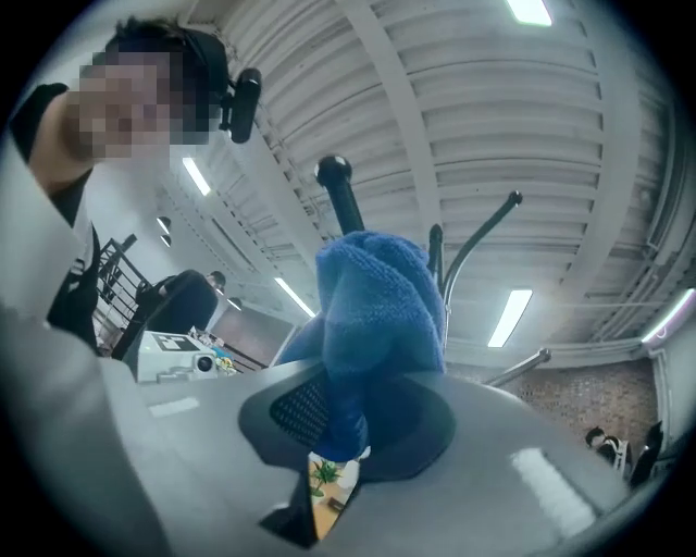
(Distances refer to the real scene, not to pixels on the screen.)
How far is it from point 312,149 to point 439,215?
1395 mm

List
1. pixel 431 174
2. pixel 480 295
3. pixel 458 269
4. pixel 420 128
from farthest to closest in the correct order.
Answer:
pixel 480 295 → pixel 431 174 → pixel 420 128 → pixel 458 269

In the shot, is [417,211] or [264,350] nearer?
[417,211]

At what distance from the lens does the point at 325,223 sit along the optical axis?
6.928 ft

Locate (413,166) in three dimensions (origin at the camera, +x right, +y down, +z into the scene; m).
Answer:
(0.449, -0.782, 1.010)

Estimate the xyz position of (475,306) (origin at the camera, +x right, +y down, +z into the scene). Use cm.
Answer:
(183.7, 44.7, 206.2)

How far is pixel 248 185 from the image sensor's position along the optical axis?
208.2cm

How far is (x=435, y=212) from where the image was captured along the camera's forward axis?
1.197 metres

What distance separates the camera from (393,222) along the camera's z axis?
171.5 centimetres

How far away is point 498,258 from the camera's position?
4.730 feet

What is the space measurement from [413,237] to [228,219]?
11.718 ft

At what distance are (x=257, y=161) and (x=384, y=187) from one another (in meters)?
1.433

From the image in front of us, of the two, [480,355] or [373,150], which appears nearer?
[373,150]

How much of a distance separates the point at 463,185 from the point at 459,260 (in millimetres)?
1446

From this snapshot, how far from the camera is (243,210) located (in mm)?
2590

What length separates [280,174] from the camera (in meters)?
1.708

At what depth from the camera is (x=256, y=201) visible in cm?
229.5

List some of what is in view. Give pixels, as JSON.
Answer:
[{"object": "cloth", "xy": [376, 314]}]
